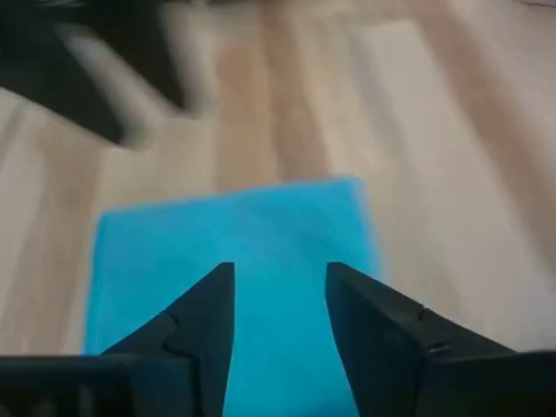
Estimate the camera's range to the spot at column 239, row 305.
20.5 cm.
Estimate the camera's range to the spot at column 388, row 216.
23.2 cm.
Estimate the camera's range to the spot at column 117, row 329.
20.1 cm.
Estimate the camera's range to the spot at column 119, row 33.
13.7 cm.
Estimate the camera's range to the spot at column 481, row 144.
25.6 cm.
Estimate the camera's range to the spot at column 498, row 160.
24.7 cm.
